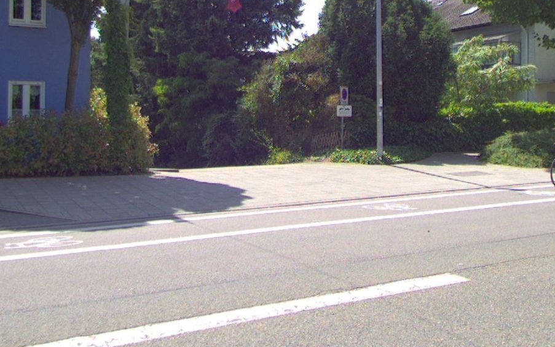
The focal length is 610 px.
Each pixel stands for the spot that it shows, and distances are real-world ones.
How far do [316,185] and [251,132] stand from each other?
14300 mm

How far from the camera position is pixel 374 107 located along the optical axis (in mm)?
18160

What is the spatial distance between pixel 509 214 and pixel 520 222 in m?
0.81

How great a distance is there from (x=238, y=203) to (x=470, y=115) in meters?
15.5

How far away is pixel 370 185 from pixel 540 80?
23591mm

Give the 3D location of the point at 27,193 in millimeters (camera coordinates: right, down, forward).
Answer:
(-4414, 339, 10603)

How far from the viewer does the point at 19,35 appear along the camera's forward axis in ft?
52.1

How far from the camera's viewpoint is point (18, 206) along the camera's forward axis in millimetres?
9640

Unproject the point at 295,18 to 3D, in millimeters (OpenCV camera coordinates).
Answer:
(1058, -8944, 35676)

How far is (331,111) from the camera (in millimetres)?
20831

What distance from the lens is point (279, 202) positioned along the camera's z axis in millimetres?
10643

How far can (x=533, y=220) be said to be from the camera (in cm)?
831

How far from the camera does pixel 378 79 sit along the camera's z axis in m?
20.7

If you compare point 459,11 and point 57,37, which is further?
point 459,11

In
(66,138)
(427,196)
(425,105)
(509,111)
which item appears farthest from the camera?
(509,111)

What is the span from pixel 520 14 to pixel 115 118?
15557 millimetres

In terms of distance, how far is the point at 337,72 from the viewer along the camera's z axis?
20491 millimetres

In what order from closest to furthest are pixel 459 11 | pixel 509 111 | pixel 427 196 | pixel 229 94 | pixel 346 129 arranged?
pixel 427 196 → pixel 346 129 → pixel 509 111 → pixel 229 94 → pixel 459 11

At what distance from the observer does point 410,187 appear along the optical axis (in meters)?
13.1

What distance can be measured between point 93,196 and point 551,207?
7.49 meters

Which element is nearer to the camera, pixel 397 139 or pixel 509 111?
pixel 397 139

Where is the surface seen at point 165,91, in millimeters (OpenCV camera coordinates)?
(-6691, -4716, 35460)

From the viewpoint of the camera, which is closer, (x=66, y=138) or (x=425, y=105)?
(x=66, y=138)
